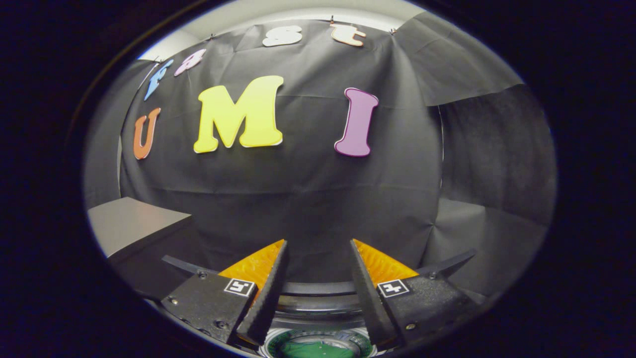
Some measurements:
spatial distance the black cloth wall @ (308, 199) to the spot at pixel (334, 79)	53.3 cm
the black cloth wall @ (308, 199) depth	57.6 cm
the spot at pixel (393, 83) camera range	50.1 cm
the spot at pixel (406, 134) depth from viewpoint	52.5 cm
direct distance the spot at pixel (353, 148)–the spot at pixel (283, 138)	24.7 cm
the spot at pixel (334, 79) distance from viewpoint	48.9 cm
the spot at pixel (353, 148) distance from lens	55.7 cm
